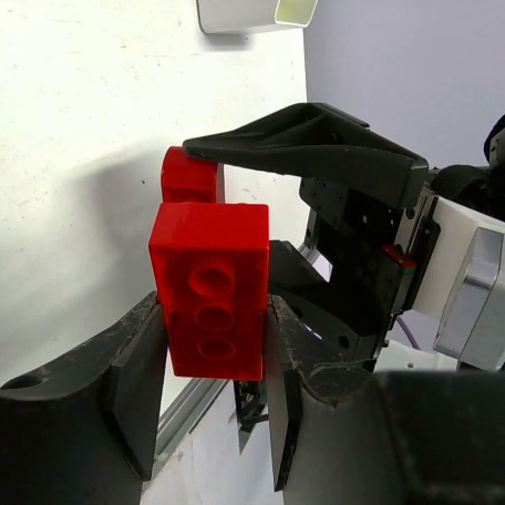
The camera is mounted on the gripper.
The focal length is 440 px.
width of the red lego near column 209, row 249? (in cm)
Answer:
3.1 cm
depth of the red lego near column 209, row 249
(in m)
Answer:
0.113 m
